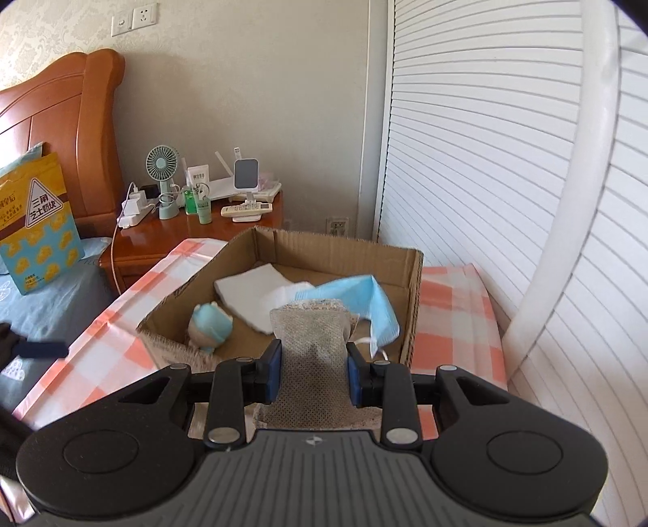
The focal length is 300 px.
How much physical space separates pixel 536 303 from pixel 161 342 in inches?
16.01

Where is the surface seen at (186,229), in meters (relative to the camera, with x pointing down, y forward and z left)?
(-0.128, 0.730, 0.337)

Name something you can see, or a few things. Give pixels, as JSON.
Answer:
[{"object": "grey mesh cloth", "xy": [314, 357]}]

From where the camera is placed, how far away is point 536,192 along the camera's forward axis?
0.312m

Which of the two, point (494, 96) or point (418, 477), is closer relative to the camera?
point (418, 477)

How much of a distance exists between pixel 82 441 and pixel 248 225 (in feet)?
2.395

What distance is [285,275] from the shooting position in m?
0.444

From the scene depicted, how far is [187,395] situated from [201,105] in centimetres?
98.4

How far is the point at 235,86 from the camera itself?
2.564 ft

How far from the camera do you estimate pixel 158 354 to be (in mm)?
265

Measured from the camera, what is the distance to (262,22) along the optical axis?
66.5cm

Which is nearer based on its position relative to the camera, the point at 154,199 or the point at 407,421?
the point at 407,421

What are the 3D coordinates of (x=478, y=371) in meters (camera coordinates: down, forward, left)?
(0.109, 0.304, -0.188)

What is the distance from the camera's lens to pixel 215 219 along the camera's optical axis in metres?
0.771

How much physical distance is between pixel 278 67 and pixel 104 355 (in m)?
0.889

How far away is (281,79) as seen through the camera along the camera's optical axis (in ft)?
2.590

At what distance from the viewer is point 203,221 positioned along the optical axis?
29.25 inches

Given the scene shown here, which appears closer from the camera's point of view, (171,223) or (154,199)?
(171,223)
